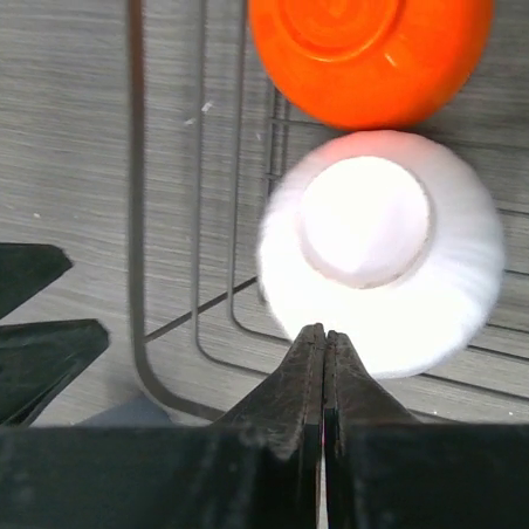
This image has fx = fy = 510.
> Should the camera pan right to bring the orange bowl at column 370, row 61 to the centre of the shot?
Yes.
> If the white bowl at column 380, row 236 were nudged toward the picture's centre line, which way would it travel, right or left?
Left.
